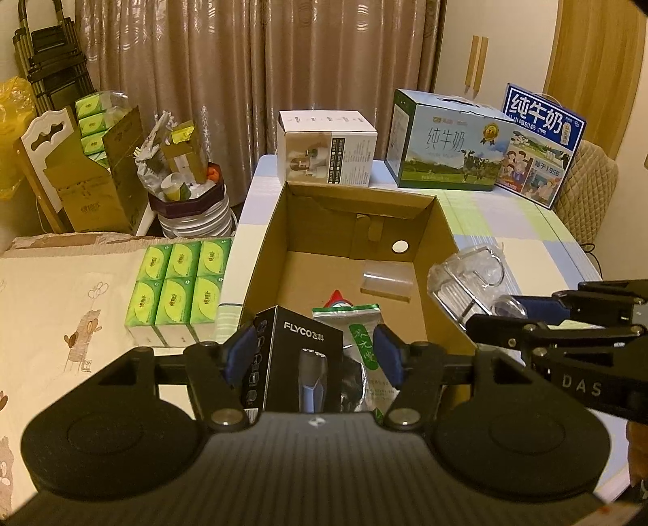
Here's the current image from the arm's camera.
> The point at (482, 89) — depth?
The estimated depth of the point at (482, 89) from the camera is 0.838 m.
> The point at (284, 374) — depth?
The estimated depth of the point at (284, 374) from the camera is 0.222 m.
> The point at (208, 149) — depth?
The estimated depth of the point at (208, 149) from the camera is 1.497 m.
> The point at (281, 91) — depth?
The estimated depth of the point at (281, 91) from the camera is 1.302 m.
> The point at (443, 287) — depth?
The estimated depth of the point at (443, 287) from the camera is 0.189 m.
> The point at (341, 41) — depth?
The estimated depth of the point at (341, 41) from the camera is 1.174 m.
